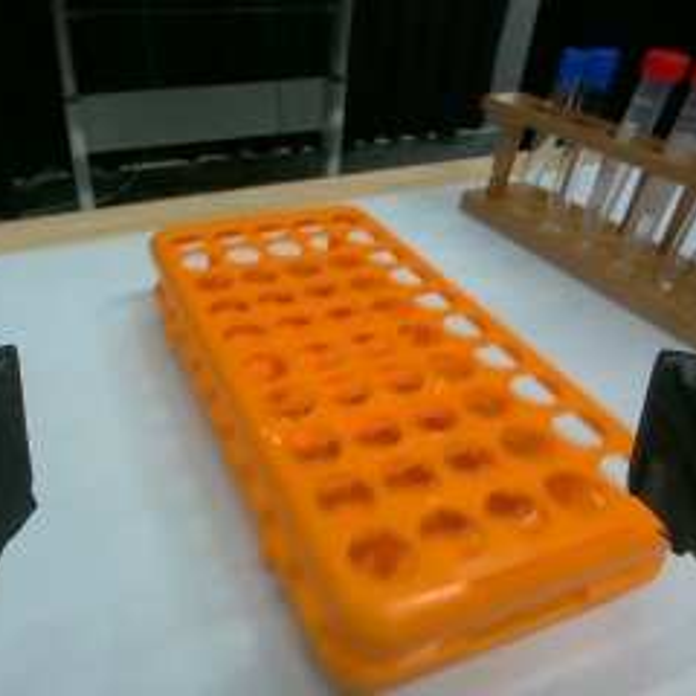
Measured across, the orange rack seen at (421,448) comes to 12.7 cm.
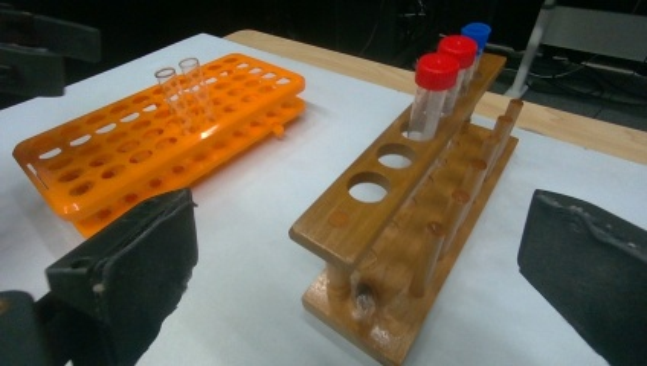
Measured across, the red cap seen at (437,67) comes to 1.9 cm.
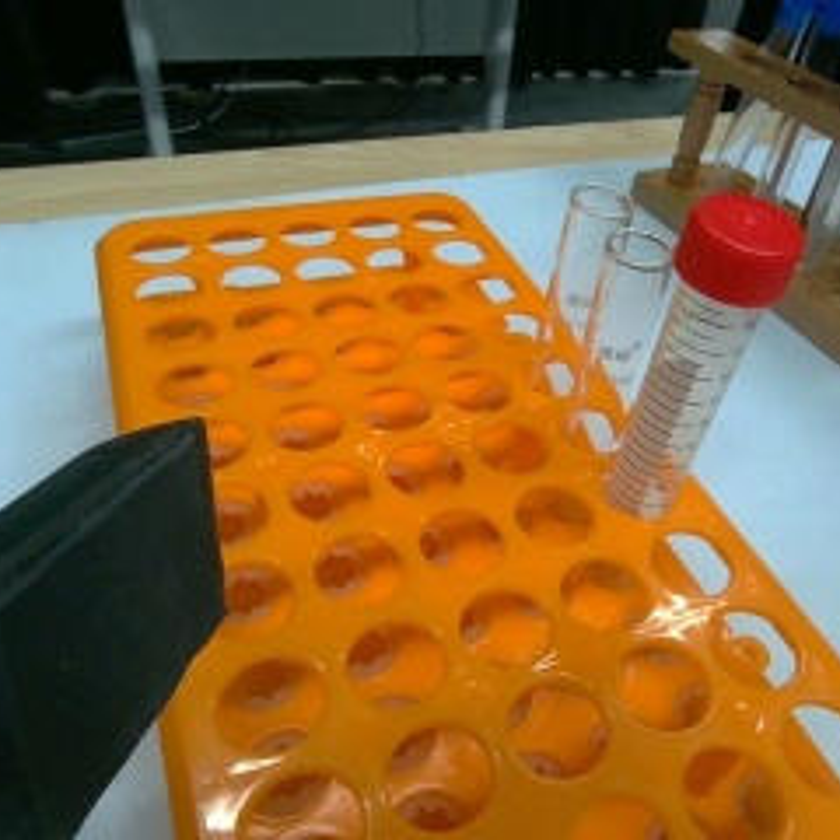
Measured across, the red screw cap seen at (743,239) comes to 2.0 cm.
